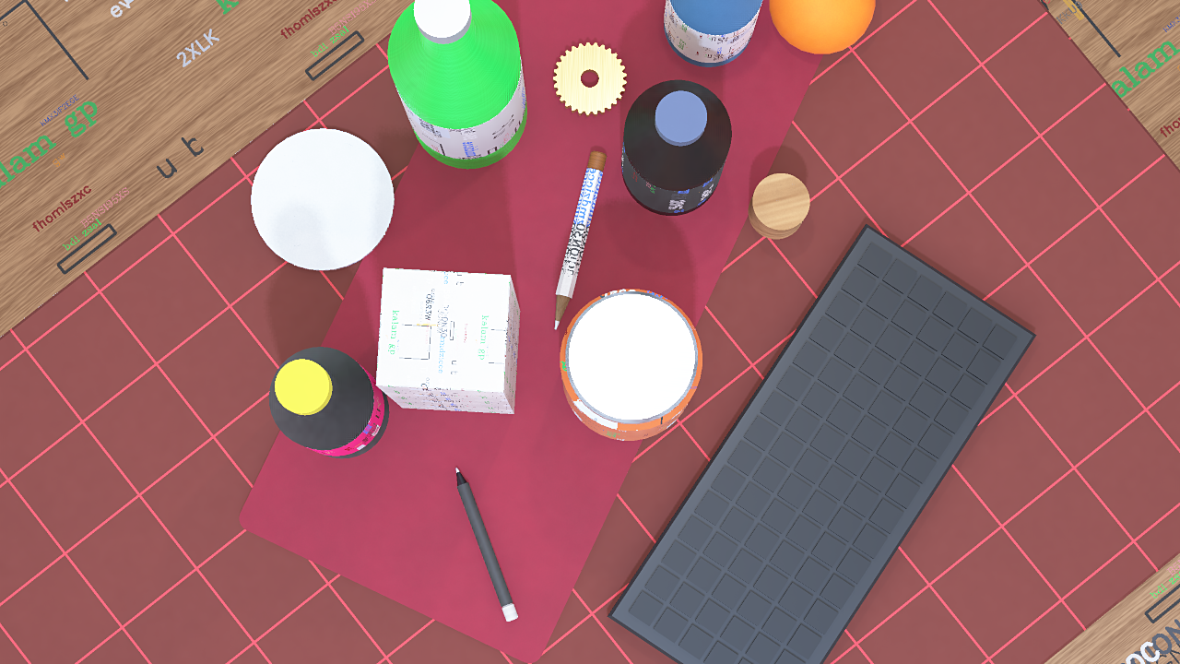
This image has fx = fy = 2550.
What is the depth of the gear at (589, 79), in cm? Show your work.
Actual size ≈ 4.6 cm
Endpoints: (589, 43), (589, 114)
Size in pixels = 114 - 43 = 71 px
Depth = focal length * actual size / size in pixels = 2550 * 4.6 / 71 = 165.2 cm
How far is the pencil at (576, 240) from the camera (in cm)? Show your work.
Actual size ≈ 11.7 cm
Endpoints: (555, 328), (599, 152)
Size in pixels = sqrt((599 - 555)^2 + (328 - 152)^2) = 181 px
Depth = focal length * actual size / size in pixels = 2550 * 11.7 / 181 = 164.8 cm
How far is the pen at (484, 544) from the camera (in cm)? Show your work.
Actual size ≈ 10.2 cm
Endpoints: (456, 468), (512, 619)
Size in pixels = sqrt((512 - 456)^2 + (619 - 468)^2) = 161 px
Depth = focal length * actual size / size in pixels = 2550 * 10.2 / 161 = 161.6 cm
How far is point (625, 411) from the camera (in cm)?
149.2
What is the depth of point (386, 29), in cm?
251.5
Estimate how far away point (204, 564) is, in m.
1.63
